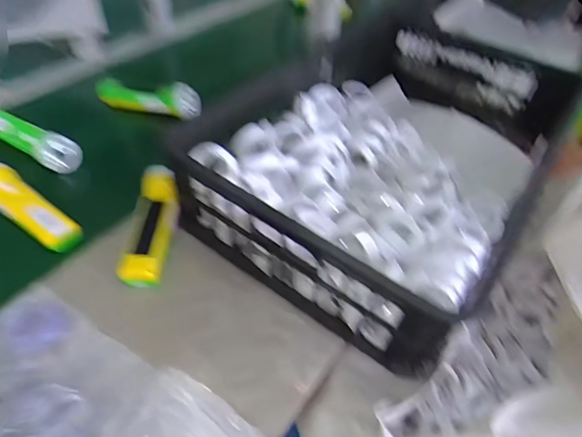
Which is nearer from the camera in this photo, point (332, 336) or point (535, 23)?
point (332, 336)

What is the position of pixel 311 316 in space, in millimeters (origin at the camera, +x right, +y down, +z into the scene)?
(24, 115, 461)

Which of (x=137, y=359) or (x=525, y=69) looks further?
(x=525, y=69)

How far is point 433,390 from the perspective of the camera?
1.473 feet

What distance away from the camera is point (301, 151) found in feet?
1.911

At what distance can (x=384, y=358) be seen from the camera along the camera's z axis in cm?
42.7

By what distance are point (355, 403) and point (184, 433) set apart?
0.171 meters

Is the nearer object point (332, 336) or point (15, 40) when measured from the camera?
point (332, 336)

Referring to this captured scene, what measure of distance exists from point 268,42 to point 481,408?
1025mm

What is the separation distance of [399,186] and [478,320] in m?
0.237

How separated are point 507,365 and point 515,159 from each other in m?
0.304

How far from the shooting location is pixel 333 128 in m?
0.630

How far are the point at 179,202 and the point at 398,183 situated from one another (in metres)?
0.324

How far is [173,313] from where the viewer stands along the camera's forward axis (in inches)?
17.69

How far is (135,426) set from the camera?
374 millimetres

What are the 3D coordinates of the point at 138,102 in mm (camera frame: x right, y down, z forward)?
(-271, -205, 725)

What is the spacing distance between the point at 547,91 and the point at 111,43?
0.842 meters

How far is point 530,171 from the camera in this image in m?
0.577

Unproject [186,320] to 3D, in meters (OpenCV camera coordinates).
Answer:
(-0.117, 0.114, 0.444)

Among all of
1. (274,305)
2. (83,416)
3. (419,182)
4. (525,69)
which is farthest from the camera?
(525,69)

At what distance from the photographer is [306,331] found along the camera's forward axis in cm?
44.9

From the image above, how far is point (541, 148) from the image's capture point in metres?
0.600

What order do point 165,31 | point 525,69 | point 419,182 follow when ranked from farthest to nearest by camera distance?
point 165,31 > point 525,69 > point 419,182
